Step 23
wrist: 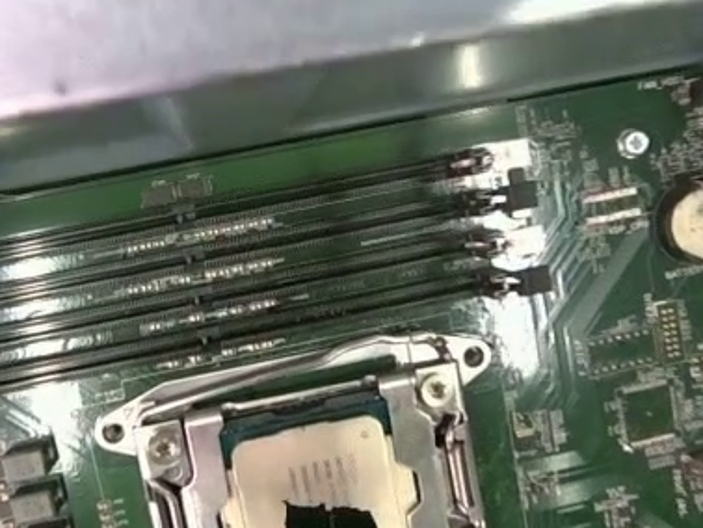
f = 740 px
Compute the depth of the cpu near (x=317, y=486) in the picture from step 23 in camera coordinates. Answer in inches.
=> 7.3 inches
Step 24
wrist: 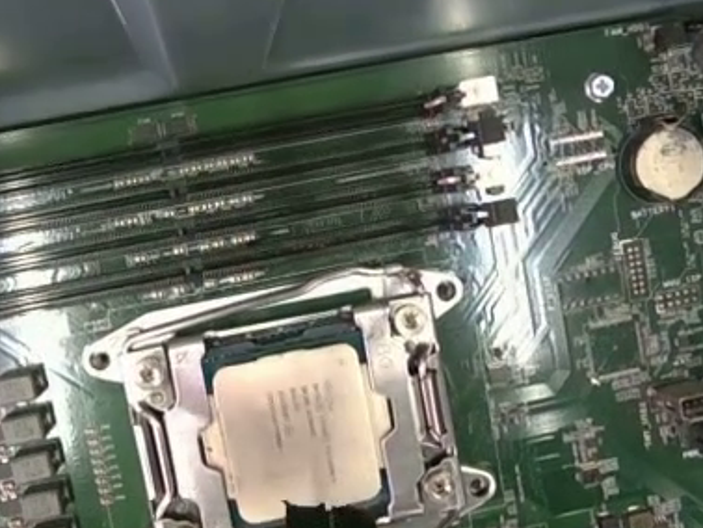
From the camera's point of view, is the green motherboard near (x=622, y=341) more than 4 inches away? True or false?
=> True
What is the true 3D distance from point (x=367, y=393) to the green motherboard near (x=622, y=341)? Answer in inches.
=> 3.0 inches
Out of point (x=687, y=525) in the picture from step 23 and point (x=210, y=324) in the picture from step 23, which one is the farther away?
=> Point (x=687, y=525) in the picture from step 23
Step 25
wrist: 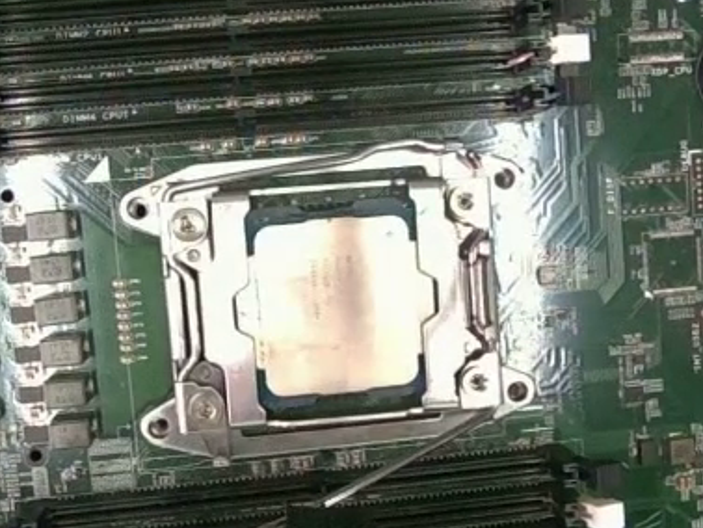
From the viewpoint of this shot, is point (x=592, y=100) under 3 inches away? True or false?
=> False
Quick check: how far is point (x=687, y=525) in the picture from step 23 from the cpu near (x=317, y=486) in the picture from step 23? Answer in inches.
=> 4.2 inches
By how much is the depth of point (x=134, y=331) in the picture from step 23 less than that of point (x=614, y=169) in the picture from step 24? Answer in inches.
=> 1.2 inches
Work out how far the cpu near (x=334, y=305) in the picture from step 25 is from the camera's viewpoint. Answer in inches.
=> 7.3 inches
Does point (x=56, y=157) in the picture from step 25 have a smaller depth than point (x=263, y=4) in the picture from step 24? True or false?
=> False
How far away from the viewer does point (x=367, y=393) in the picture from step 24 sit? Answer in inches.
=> 7.8 inches
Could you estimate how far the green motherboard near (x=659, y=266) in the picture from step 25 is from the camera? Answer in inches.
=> 8.1 inches
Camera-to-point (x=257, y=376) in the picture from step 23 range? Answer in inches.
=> 7.3 inches
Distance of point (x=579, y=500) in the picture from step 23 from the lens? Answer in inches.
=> 8.1 inches
